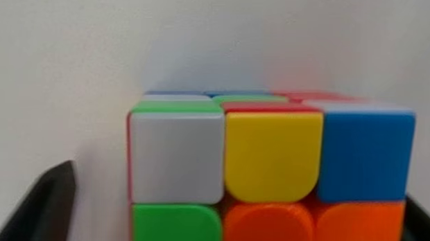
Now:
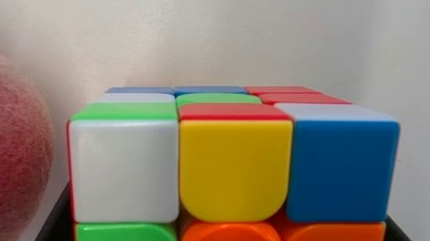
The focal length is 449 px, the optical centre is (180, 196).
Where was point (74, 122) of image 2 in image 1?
moved
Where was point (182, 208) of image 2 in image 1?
moved
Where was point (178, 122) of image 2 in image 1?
moved
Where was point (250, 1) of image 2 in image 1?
out of view
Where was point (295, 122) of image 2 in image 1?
moved
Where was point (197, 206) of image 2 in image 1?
moved
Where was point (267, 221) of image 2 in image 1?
moved
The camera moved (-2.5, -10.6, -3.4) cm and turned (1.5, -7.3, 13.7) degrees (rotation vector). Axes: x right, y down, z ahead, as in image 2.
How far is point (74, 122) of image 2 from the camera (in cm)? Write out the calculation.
Match in image 1: it moved, so can't triangulate
Depth by eye ≈ 7.8 cm
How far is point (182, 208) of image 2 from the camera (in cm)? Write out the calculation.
Match in image 1: it moved, so can't triangulate
Depth by eye ≈ 8.8 cm
